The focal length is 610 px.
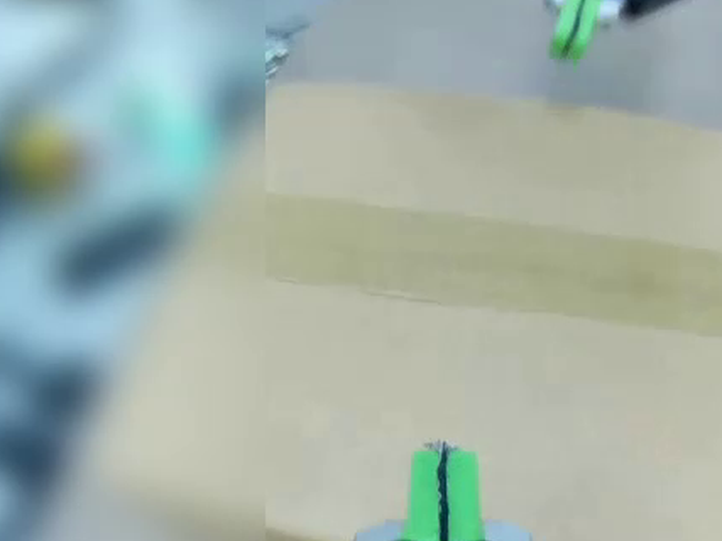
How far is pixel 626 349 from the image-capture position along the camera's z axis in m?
0.217

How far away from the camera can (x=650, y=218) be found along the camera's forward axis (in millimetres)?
259

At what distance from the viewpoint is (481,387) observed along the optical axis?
0.708 ft

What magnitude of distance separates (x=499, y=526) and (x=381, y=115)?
25.3cm

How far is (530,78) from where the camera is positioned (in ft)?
1.652

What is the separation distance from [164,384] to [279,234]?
0.084 metres

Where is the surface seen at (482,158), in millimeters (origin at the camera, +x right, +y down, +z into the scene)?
(59, -56, 296)

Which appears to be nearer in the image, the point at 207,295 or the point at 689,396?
the point at 689,396

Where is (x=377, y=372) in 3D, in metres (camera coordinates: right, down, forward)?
(0.006, 0.038, 0.225)

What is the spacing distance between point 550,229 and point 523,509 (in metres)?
0.126

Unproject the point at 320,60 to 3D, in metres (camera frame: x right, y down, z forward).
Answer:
(-0.040, -0.196, 0.551)

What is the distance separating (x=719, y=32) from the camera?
0.550 metres

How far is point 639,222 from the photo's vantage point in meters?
0.258

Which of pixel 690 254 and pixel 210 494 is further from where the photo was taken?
pixel 690 254

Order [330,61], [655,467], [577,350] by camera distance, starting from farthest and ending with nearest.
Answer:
1. [330,61]
2. [577,350]
3. [655,467]

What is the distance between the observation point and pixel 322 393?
0.223 metres

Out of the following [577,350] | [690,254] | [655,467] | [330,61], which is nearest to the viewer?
[655,467]

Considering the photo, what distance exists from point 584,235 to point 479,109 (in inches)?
4.04

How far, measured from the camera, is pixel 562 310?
9.12 inches

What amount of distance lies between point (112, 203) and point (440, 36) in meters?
0.412

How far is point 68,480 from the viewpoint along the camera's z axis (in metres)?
0.325

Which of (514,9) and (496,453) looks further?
(514,9)
